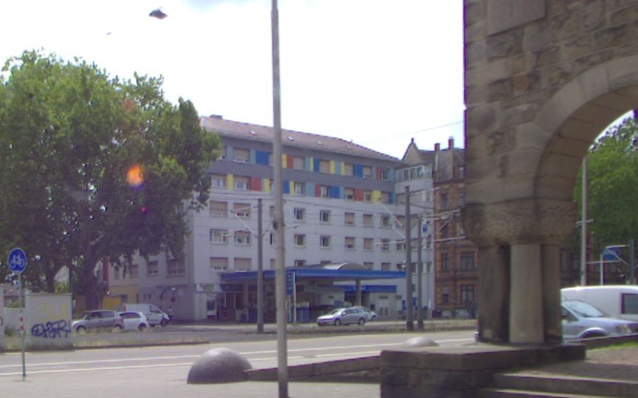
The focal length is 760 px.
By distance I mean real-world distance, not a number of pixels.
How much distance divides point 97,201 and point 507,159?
2212 inches

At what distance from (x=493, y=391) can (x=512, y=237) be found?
2336 mm

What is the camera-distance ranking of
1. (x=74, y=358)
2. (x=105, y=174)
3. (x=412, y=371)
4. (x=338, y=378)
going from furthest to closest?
(x=105, y=174), (x=74, y=358), (x=338, y=378), (x=412, y=371)

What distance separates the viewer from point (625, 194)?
8735 cm

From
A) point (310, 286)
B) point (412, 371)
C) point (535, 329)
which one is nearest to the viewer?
point (412, 371)

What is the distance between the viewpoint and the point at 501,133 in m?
11.2

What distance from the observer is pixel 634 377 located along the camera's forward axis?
362 inches

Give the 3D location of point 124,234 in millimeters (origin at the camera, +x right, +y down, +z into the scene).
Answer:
(-13959, 2308, 53997)

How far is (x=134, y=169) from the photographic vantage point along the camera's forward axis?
52880 millimetres

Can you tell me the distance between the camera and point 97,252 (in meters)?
61.8

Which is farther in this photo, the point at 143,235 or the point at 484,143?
the point at 143,235

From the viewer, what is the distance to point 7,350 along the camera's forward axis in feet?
77.2

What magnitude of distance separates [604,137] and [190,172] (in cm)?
4938

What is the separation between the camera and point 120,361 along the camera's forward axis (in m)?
21.7

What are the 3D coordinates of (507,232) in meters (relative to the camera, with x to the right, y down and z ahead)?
(2.43, 0.47, 11.02)

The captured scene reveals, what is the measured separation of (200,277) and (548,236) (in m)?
68.1

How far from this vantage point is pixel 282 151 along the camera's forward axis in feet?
35.3

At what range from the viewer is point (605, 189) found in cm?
8764

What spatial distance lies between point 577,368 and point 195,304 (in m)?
68.5

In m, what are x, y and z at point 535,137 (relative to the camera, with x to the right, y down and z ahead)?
(2.69, -0.70, 10.89)

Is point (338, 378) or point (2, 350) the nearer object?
point (338, 378)

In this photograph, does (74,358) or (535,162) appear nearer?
(535,162)

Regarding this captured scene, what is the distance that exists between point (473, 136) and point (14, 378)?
10.7 metres
